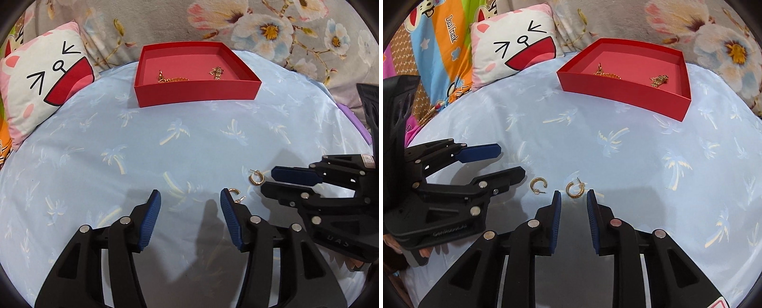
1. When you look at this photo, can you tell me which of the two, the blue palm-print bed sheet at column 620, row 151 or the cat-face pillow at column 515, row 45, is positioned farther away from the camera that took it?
the cat-face pillow
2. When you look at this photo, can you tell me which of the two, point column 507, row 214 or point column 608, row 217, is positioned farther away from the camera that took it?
point column 507, row 214
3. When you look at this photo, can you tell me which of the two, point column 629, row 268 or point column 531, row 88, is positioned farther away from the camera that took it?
point column 531, row 88
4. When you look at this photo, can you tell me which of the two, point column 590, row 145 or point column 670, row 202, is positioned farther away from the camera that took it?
point column 590, row 145
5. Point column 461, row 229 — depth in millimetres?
62 mm
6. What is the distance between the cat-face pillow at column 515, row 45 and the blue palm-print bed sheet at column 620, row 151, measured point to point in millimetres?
495 mm
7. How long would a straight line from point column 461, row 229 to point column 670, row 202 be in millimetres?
174 mm
